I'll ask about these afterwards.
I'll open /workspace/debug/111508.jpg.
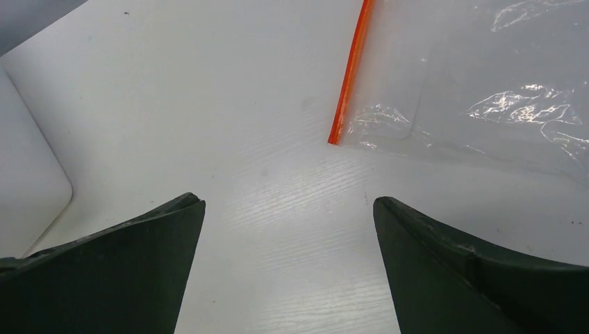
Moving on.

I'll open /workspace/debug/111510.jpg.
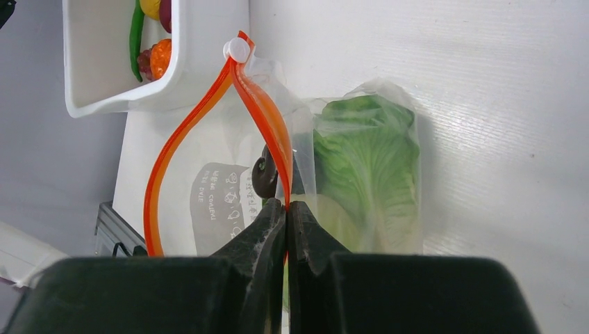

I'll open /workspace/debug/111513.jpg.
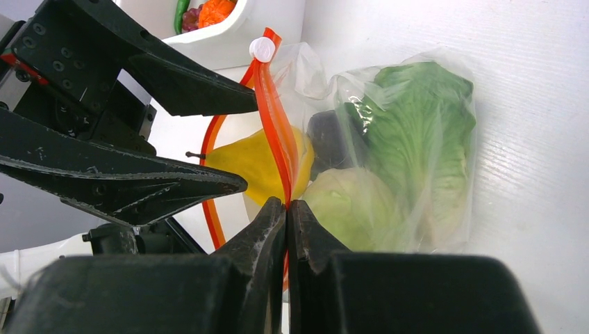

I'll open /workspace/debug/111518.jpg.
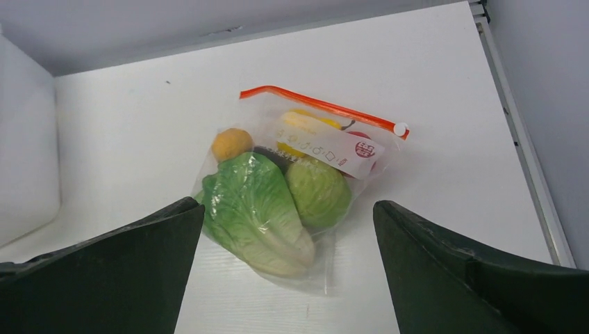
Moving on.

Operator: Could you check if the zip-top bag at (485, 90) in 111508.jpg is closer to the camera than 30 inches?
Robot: yes
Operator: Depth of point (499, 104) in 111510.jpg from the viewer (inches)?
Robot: 10.8
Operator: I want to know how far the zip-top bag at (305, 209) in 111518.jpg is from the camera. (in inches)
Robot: 13.9
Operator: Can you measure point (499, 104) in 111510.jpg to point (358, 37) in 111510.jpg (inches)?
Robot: 6.6
